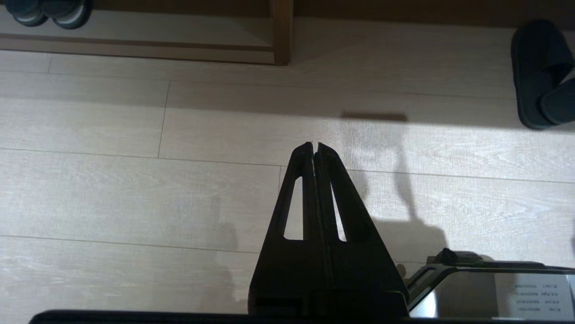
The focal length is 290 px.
what depth is point (x=440, y=158) at
[inches] Reply in plain English.
It's 27.2 inches away.
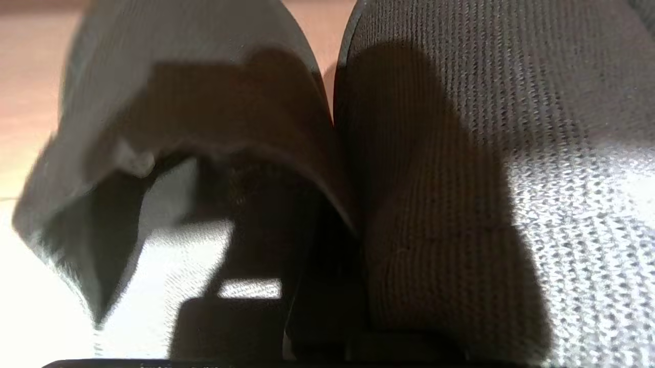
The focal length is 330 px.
what depth is point (x=32, y=330) at
[inches] Reply in plain English.
It's 14.2 inches away.
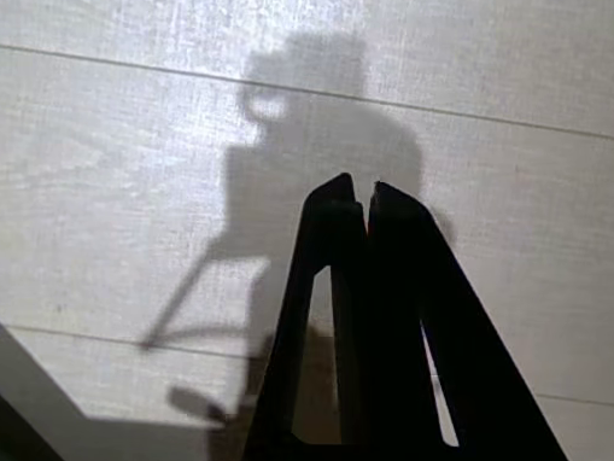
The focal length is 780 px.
what depth is point (x=375, y=167) at
[inches] Reply in plain English.
It's 22.0 inches away.
